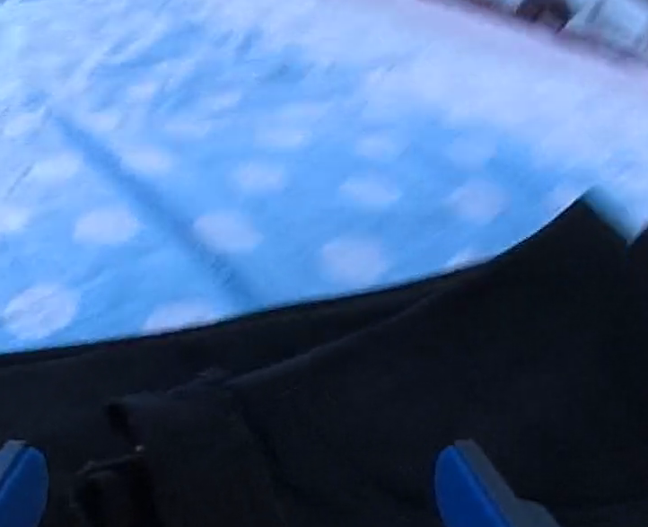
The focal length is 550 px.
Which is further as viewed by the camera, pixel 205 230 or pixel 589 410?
pixel 205 230

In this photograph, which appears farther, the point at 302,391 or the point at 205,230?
the point at 205,230

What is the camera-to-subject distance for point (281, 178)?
292 mm

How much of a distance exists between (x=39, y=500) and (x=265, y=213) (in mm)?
187

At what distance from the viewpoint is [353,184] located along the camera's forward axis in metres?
0.297

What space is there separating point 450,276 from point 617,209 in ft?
0.453

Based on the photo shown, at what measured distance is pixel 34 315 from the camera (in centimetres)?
19.2

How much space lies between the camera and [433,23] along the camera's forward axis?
2.207 ft

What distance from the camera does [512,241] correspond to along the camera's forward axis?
272 millimetres

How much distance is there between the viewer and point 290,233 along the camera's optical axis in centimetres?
25.2

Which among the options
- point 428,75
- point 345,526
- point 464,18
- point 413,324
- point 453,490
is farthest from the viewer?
point 464,18

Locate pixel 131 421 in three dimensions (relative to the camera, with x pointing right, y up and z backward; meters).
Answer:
(-0.048, -0.040, -0.128)

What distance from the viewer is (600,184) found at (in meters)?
0.314

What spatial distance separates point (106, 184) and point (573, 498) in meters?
0.258

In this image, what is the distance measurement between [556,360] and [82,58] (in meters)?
0.420

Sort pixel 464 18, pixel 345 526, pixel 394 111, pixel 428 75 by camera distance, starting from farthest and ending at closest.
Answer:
pixel 464 18, pixel 428 75, pixel 394 111, pixel 345 526

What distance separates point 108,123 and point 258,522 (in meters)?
0.276

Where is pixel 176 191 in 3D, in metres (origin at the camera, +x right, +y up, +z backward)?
(-0.073, 0.037, -0.267)

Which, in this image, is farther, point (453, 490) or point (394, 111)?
point (394, 111)

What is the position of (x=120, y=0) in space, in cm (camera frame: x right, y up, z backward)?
(-24.0, 33.4, -59.7)

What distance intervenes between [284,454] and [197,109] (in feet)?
0.864

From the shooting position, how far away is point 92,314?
0.197 meters

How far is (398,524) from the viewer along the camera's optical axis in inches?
5.88
